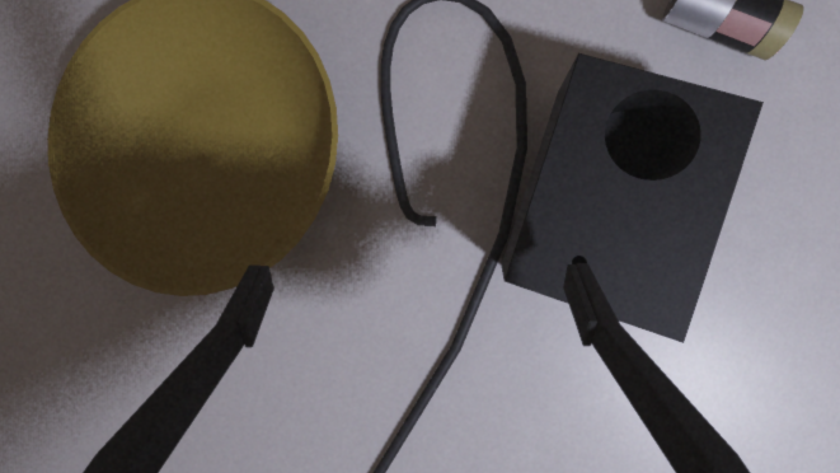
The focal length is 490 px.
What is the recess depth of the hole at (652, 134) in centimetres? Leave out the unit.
3.9
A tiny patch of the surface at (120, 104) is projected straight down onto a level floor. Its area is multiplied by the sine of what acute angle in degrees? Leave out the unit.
49
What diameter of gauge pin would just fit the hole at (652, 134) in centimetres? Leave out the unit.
3.4
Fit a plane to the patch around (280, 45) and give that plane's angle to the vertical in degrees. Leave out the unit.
42
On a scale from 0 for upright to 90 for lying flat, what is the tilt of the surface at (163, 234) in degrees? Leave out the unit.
53
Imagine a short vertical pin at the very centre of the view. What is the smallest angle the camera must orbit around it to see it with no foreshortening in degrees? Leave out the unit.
81
